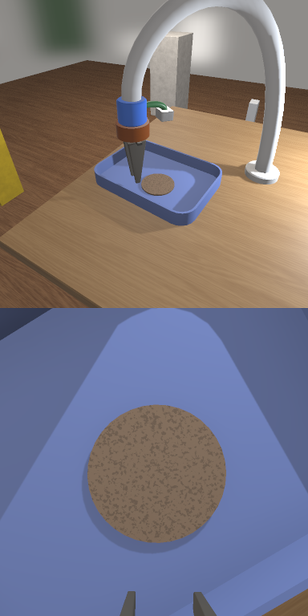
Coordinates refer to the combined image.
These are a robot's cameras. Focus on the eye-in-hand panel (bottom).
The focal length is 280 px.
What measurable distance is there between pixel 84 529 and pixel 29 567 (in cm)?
4.4

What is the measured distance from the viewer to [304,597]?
197 mm

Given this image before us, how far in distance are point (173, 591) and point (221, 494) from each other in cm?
7.3

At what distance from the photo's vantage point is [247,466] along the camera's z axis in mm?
186

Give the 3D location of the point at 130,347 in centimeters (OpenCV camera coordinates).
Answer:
(-1.5, -7.2, 17.6)

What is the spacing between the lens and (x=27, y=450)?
0.177m

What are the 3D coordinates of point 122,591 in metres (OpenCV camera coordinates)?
(-0.021, 0.087, 0.187)

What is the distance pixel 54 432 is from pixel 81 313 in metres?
0.076

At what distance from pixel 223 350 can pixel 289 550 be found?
0.447 feet

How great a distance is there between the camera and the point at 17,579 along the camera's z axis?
0.182 metres

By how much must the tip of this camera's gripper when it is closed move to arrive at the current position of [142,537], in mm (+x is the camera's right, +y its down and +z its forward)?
(-13, -24, 34)

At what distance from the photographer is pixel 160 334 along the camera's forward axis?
17.7 cm

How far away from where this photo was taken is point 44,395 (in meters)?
0.175

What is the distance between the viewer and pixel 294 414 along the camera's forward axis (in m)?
0.185

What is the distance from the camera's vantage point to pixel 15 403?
0.573 ft

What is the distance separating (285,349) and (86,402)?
13.2 centimetres

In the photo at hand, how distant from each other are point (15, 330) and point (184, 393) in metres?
0.113

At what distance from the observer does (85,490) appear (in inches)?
7.12

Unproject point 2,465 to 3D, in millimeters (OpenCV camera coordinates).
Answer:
(-98, 2, 177)
